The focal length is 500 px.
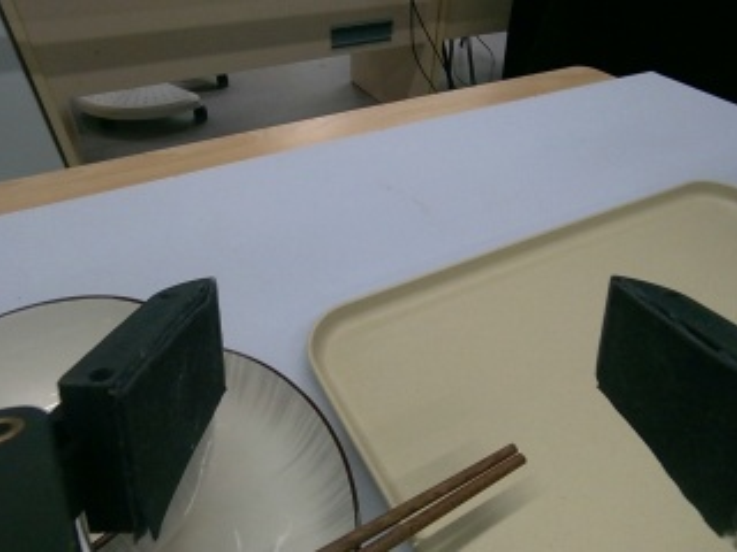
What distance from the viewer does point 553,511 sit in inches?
8.39

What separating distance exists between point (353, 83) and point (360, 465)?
198.7cm

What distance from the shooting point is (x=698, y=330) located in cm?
7.5

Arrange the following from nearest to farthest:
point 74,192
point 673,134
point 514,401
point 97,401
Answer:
point 97,401, point 514,401, point 74,192, point 673,134

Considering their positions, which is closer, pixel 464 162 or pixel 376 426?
pixel 376 426

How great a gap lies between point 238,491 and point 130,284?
0.162 metres

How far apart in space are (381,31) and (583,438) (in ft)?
4.766

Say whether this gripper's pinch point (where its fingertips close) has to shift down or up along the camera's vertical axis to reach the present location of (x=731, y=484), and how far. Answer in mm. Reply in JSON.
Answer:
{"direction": "down", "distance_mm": 22}

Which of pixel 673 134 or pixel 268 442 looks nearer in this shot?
pixel 268 442

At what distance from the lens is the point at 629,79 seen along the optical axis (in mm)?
626

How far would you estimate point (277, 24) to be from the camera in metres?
1.305

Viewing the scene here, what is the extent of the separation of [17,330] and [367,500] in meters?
0.160

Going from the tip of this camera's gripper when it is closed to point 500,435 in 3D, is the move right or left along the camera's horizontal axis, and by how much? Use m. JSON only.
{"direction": "right", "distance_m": 0.055}

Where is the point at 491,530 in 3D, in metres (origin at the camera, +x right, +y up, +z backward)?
(0.051, -0.105, -0.206)

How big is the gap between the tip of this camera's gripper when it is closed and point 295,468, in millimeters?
132

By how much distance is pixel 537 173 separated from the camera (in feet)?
1.425

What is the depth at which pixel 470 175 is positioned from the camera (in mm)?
428

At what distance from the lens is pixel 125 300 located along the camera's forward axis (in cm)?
20.4

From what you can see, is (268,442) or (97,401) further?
(268,442)

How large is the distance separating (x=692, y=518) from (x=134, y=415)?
0.788 feet

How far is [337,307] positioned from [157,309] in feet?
0.666

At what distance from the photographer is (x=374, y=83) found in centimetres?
190.2

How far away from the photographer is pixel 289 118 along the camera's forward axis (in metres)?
1.754

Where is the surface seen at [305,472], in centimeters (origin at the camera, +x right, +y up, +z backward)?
(-2.7, -8.3, -21.0)

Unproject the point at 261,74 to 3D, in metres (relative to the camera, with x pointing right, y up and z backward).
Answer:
(-0.449, 0.844, -2.069)

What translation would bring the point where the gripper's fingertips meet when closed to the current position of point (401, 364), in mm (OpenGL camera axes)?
(10, -41, -157)

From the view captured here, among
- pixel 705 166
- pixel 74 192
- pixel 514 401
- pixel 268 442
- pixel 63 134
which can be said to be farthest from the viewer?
pixel 63 134
